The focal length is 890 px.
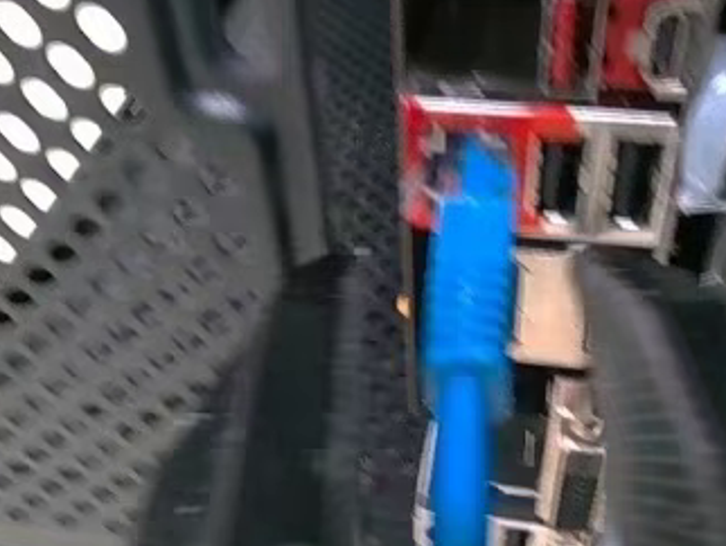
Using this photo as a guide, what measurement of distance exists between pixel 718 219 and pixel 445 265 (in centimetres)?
4.5

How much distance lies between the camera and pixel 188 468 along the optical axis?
6.8 cm

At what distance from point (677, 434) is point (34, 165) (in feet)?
0.290

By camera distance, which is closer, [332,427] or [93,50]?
[332,427]

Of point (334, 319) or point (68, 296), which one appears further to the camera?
point (68, 296)

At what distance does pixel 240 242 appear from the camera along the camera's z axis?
121 millimetres

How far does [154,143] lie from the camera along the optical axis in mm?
111

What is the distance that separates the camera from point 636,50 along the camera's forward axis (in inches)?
3.98

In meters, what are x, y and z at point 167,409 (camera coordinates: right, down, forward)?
(-0.032, 0.022, 0.151)

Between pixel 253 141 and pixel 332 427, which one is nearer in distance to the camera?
pixel 332 427

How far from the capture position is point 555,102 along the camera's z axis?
0.108 meters

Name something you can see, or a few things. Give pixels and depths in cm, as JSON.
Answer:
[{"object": "port", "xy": [440, 161], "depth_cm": 11.4}]

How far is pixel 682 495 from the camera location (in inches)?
2.66

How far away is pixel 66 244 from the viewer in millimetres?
128

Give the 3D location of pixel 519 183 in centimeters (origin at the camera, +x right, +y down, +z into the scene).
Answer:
(2.0, -1.2, 11.5)

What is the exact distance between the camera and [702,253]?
124 millimetres

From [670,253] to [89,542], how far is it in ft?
0.429
